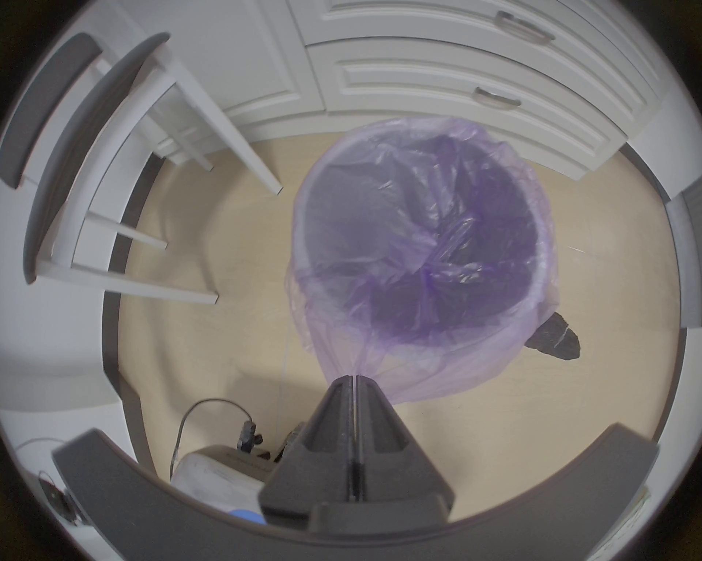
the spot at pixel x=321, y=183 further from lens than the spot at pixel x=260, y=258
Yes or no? no
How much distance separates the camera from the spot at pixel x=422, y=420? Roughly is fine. approx. 320 mm
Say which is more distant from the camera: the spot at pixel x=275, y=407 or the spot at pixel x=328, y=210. the spot at pixel x=275, y=407
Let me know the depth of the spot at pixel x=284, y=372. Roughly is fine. approx. 381 mm
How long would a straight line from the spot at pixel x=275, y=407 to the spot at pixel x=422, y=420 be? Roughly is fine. approx. 324 mm
